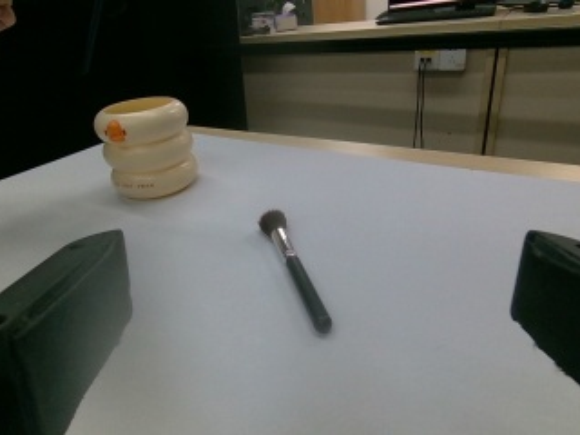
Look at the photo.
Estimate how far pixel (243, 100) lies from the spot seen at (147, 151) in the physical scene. 1210 mm
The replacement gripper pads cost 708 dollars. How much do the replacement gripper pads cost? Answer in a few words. 708 dollars
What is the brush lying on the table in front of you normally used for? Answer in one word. Makeup
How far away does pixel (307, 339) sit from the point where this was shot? 242 mm
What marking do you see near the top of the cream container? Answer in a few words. A small orange picture
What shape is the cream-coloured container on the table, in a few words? Round with three stacked rings
